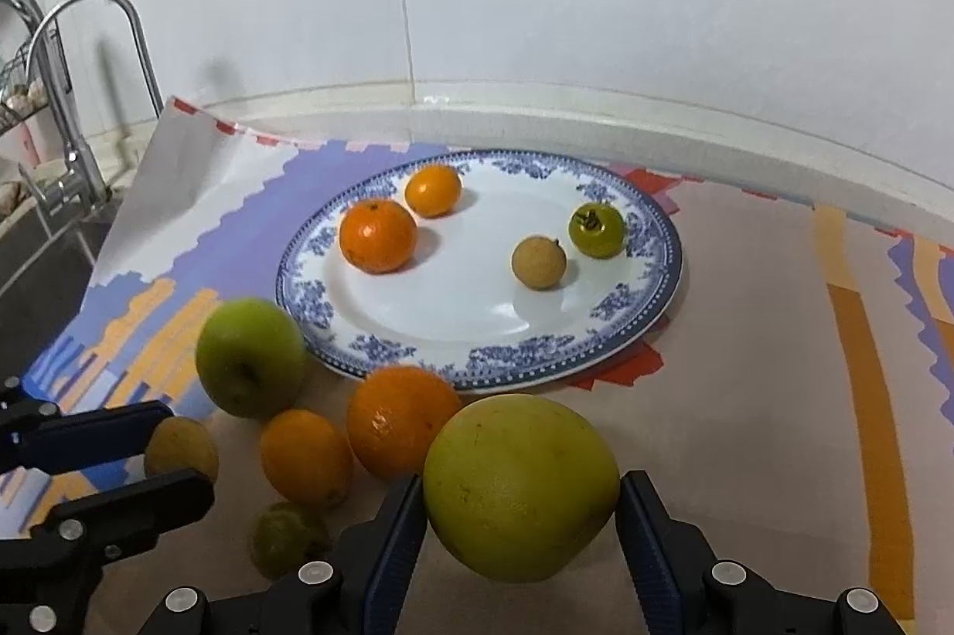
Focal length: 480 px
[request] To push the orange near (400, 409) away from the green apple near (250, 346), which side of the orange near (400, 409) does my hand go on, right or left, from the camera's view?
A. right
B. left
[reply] B.
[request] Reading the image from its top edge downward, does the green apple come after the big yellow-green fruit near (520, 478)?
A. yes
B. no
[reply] B.
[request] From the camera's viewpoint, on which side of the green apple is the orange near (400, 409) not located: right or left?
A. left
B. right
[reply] A.
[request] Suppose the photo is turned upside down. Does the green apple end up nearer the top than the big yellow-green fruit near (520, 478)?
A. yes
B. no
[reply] B.
